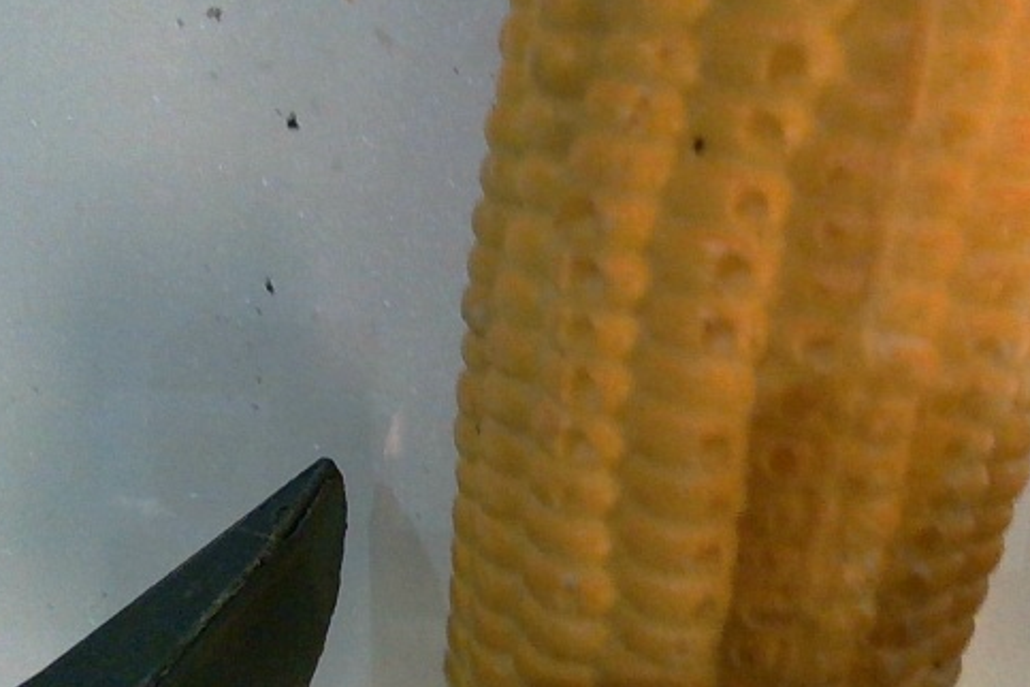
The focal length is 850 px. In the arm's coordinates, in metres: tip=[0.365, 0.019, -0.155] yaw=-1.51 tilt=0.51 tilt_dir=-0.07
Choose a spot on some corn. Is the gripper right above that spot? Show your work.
Corn: pixel (826, 30)
Going straight down, the gripper lands at: (687, 499)
Offset right in the image ≈ 0.003 m
Offset up in the image ≈ 0.043 m
Image right, in the arm's axes = (cos(yaw), sin(yaw)) = (cos(-1.51), sin(-1.51)) = (0.061, -0.998)
Image up, in the arm's axes = (-sin(yaw), cos(yaw)) = (0.998, 0.061)
Move = offset right · image right + offset up · image up = 0.003 · (0.061, -0.998) + 0.043 · (0.998, 0.061) = (0.043, 0.000) m
Target = tip + move = (0.365, 0.019) + (0.043, 0.000) = (0.408, 0.019) m
Length of the move = √(0.043² + 0.000²) = 0.043 m
Lined up (within 0.02 m)? 0.043 ≥ 0.02, so no
